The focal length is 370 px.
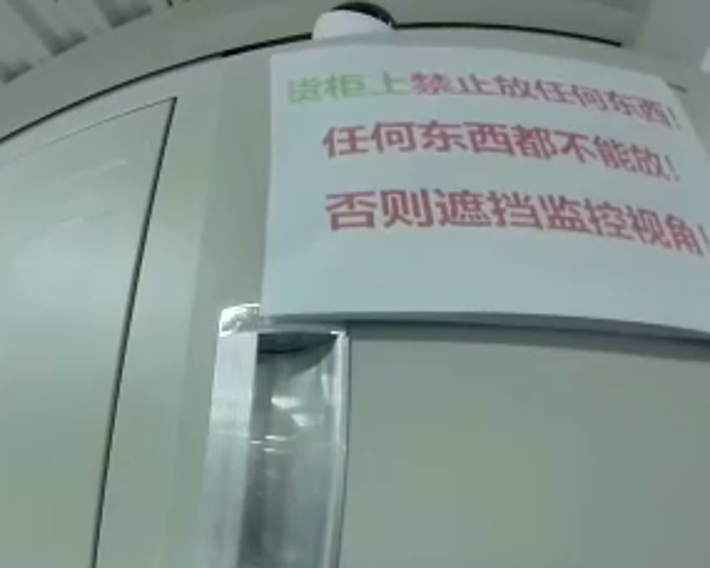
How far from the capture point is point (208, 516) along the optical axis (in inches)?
3.78

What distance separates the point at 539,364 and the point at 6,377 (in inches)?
8.51

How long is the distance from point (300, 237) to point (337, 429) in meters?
0.072

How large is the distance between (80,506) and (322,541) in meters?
0.091

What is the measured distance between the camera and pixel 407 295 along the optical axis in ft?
0.438

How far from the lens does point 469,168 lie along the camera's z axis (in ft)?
0.530

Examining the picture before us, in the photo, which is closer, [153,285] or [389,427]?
[389,427]

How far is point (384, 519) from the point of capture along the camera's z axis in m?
0.099

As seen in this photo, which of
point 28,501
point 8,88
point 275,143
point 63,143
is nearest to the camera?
point 28,501

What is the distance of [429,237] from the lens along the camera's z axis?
145 millimetres

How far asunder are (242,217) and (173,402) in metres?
0.080

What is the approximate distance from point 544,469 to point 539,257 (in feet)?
0.230

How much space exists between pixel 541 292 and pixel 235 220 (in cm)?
11.4

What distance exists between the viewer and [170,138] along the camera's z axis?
0.614 ft

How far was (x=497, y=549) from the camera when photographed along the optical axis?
96 mm

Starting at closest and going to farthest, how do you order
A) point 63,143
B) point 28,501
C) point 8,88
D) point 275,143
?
point 28,501 < point 275,143 < point 63,143 < point 8,88

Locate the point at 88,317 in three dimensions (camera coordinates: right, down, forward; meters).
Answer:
(-0.110, 0.008, 0.135)

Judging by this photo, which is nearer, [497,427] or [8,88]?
[497,427]

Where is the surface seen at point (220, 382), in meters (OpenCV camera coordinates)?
(-0.044, 0.032, 0.120)

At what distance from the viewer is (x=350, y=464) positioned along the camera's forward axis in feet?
0.351

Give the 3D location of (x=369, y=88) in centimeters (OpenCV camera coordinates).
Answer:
(1.1, -9.3, 19.0)

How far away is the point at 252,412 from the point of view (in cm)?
11.4

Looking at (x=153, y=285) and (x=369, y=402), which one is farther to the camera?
(x=153, y=285)
